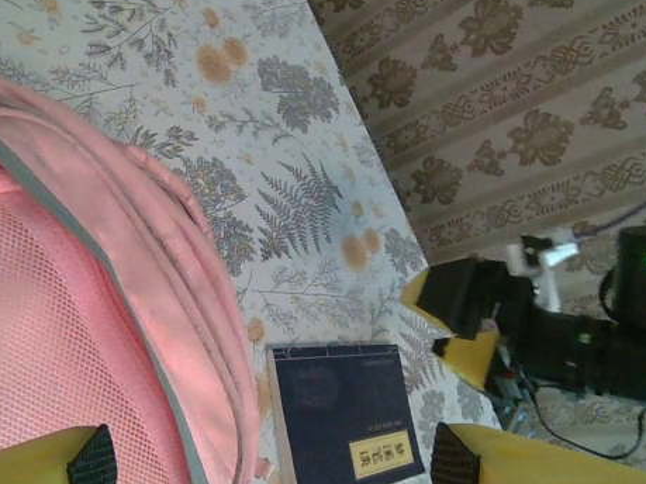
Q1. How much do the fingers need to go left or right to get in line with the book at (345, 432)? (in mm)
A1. right by 70mm

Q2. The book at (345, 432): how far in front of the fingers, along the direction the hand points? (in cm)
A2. 29.8cm

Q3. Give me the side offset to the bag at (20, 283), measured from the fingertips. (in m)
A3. left by 0.099m

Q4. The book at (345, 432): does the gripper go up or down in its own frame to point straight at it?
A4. down

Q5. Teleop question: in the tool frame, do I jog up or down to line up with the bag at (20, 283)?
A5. down

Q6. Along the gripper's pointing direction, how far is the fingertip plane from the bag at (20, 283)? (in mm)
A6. 121mm

